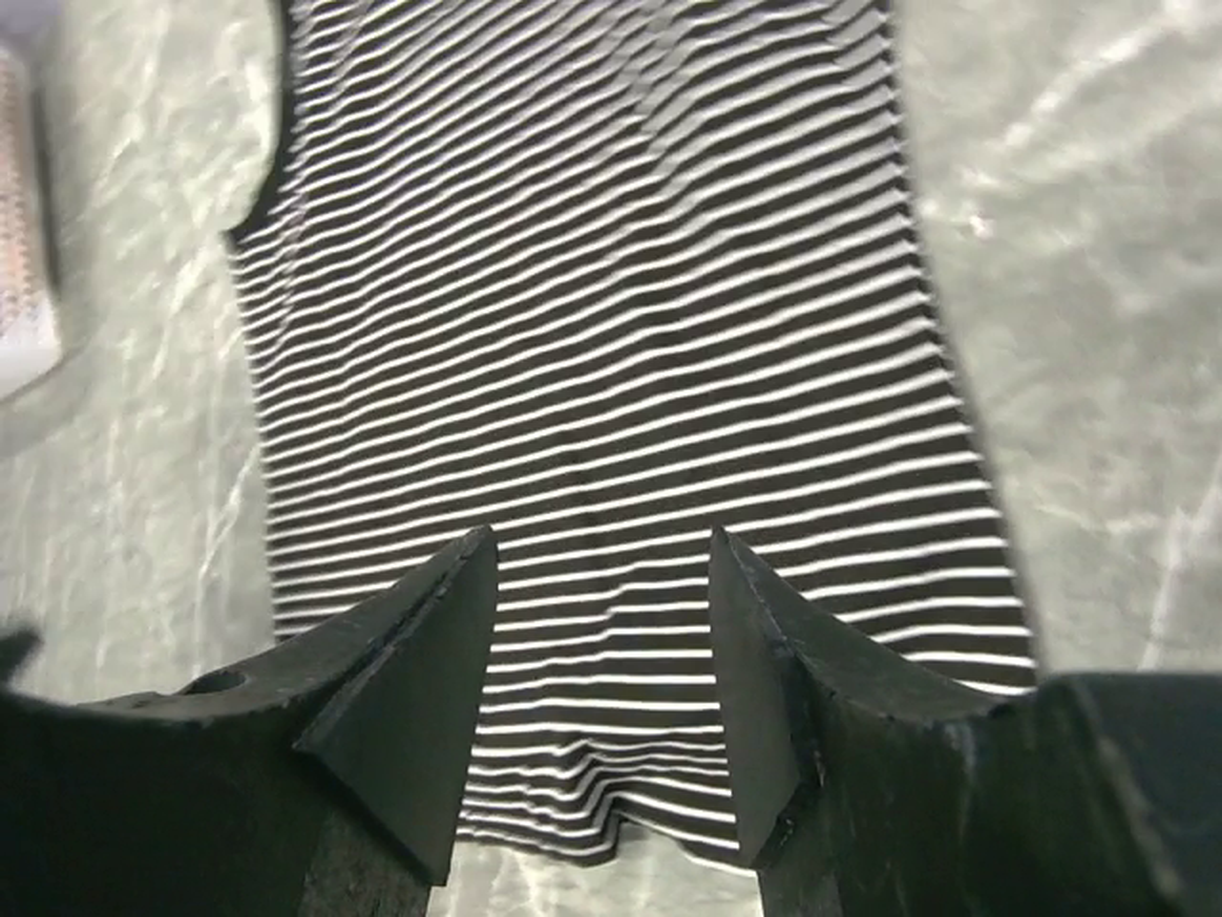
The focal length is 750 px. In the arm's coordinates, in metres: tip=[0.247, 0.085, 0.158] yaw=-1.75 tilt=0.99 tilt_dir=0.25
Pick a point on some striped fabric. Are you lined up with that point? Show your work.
Striped fabric: pixel (583, 287)
Going straight down, the gripper lands at: (838, 502)
Offset right in the picture: about -0.113 m
Offset up in the picture: about 0.091 m
Picture right, in the arm's axes = (cos(yaw), sin(yaw)) = (cos(-1.75), sin(-1.75)) = (-0.178, -0.984)
Picture up, in the arm's axes = (-sin(yaw), cos(yaw)) = (0.984, -0.178)
Move = offset right * picture right + offset up * picture up = -0.113 * (-0.178, -0.984) + 0.091 * (0.984, -0.178) = (0.110, 0.095) m
Goal = tip + move = (0.247, 0.085) + (0.110, 0.095) = (0.357, 0.180) m
Length of the move = sqrt(0.110^2 + 0.095^2) = 0.145 m
Lined up (within 0.02 m)? 0.145 >= 0.02, so no
